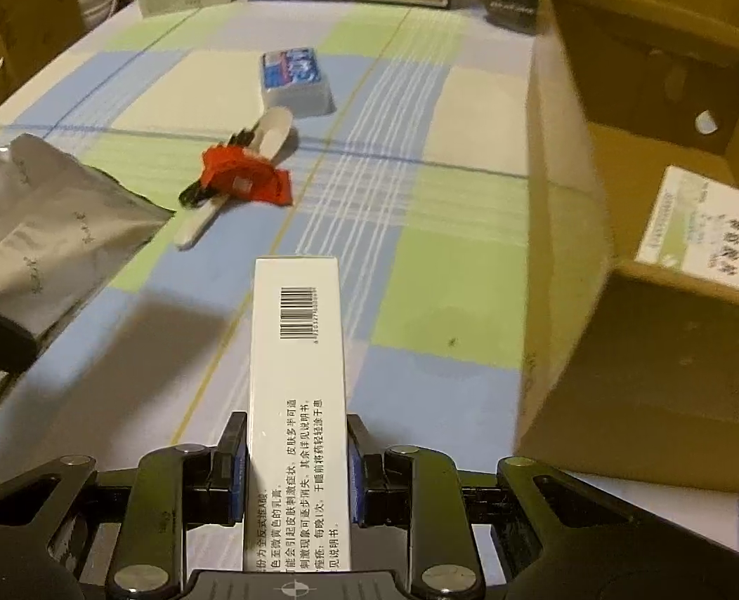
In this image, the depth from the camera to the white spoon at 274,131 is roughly 400 millimetres.
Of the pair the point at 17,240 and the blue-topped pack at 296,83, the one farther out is the blue-topped pack at 296,83.
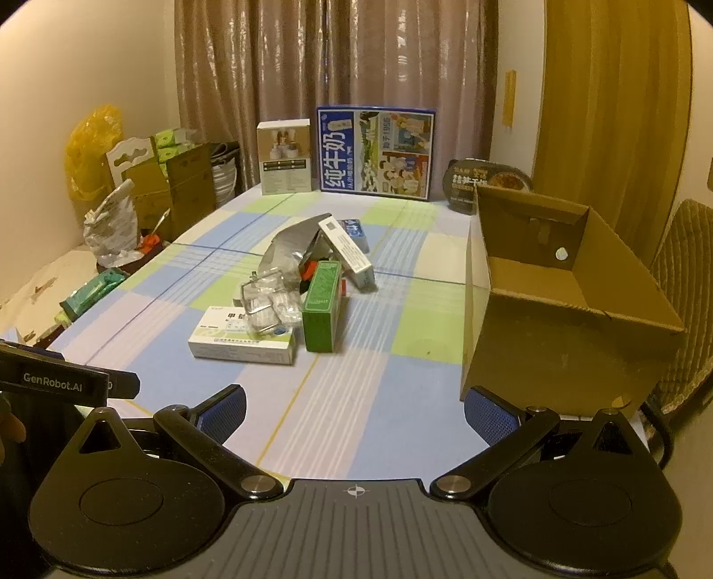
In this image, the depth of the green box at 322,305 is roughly 346 millimetres.
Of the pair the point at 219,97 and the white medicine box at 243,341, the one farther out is the point at 219,97.
